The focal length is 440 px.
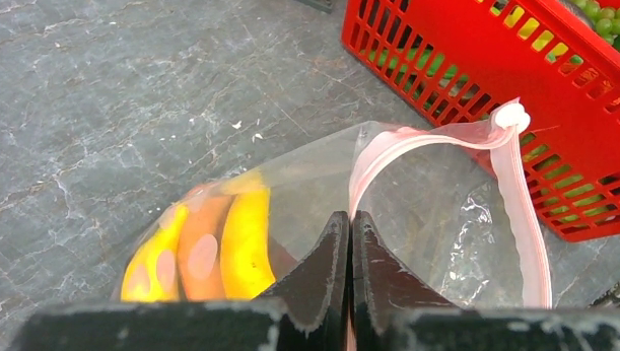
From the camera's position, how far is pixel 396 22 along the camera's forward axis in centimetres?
45.4

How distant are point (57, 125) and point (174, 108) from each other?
0.345ft

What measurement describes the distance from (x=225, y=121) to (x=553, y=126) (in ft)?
1.079

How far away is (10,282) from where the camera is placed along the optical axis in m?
0.380

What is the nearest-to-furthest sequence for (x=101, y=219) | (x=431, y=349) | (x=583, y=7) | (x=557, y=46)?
(x=431, y=349), (x=557, y=46), (x=101, y=219), (x=583, y=7)

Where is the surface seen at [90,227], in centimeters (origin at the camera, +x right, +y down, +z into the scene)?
(-19.1, 4.6, 40.8)

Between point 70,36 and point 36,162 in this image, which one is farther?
point 70,36

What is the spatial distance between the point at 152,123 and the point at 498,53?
0.342 meters

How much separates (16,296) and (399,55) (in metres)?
0.417

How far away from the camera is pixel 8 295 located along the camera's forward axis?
1.231 feet

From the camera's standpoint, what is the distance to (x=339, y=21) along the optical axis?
567 mm

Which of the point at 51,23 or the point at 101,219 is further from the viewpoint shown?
the point at 51,23

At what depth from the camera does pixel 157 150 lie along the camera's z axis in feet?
1.471

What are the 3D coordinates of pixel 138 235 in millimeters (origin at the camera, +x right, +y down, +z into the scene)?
(-152, 54, 412)

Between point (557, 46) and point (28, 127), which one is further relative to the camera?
point (28, 127)

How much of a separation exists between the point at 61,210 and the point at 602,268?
587mm

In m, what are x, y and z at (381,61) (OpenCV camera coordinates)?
(0.085, -0.135, 0.510)

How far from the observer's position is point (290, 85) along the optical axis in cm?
51.3

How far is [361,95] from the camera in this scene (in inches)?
20.77

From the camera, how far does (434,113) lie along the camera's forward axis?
1.675 feet

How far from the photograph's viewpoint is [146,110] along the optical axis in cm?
46.4

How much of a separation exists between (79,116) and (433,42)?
1.165 ft

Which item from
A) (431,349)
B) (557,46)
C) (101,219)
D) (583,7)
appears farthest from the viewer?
(583,7)
